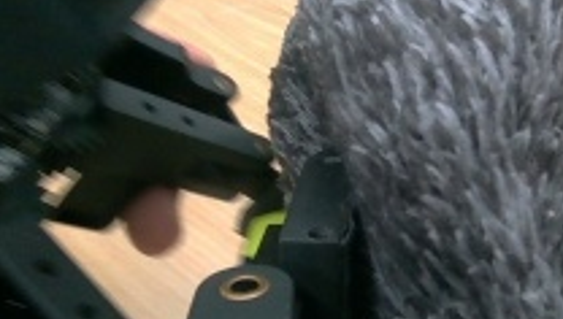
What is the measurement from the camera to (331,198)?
0.081m

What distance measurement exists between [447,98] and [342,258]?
0.023m

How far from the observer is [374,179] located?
71 millimetres

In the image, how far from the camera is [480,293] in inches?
2.54

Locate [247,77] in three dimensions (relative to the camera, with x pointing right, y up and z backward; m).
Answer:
(-0.021, 0.057, -0.416)

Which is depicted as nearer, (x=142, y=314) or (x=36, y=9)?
(x=36, y=9)

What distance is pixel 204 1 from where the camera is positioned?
519mm

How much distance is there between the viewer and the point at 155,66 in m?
0.154

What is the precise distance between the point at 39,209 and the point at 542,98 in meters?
0.089

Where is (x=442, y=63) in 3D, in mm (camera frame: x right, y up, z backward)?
(19, 11, -67)

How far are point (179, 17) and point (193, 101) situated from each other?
0.350 m

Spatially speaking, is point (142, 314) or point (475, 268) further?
point (142, 314)

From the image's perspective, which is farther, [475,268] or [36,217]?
[36,217]

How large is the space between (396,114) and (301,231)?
19 millimetres

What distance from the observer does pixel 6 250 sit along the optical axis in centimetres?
10.2

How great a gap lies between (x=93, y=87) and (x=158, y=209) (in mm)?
38

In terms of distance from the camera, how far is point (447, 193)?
0.066 m

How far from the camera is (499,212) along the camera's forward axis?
2.52 inches

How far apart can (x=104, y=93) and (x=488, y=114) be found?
0.310 ft

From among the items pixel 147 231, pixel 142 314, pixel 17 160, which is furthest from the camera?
pixel 142 314

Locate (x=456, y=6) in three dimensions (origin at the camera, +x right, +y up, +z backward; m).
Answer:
(0.020, 0.018, -0.066)

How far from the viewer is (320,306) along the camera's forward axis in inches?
2.88

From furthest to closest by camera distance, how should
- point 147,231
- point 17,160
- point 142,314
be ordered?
point 142,314
point 147,231
point 17,160
